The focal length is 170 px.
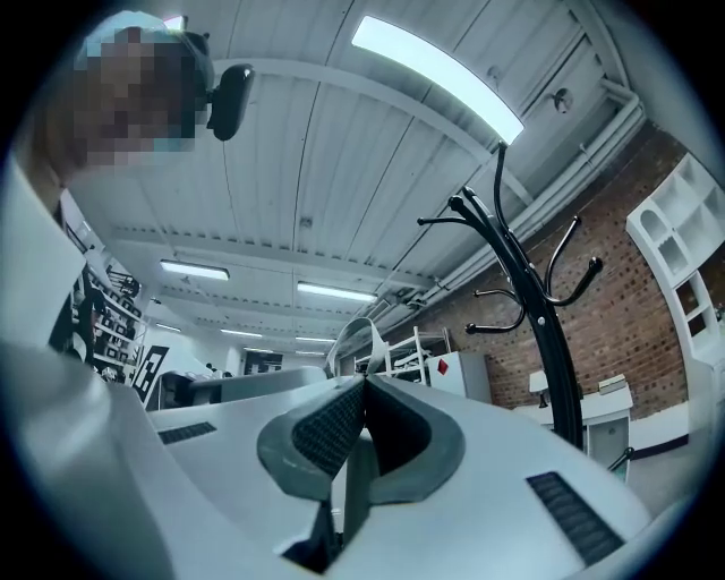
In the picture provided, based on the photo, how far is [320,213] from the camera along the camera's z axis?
1.727 metres

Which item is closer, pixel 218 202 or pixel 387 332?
pixel 218 202

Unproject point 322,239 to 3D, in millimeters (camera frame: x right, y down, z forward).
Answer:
(-531, -622, 2070)

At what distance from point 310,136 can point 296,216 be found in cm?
86.5

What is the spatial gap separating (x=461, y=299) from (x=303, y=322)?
150.48 inches

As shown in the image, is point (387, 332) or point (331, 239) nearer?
point (331, 239)

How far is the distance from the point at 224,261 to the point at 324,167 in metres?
2.077

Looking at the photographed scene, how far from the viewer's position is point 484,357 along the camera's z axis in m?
1.911

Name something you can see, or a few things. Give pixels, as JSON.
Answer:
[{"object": "shaft", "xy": [357, 491]}]

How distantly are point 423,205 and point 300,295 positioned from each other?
8.856ft

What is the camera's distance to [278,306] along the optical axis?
12.222 feet

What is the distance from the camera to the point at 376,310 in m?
3.502

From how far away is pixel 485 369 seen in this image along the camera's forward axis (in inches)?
71.03

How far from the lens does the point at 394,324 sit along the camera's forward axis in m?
4.156

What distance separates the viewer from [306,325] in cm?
460.5

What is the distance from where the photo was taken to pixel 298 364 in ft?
16.836

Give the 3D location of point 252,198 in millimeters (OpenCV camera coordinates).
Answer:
(-1172, -941, 1471)

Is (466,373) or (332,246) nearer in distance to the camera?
(466,373)
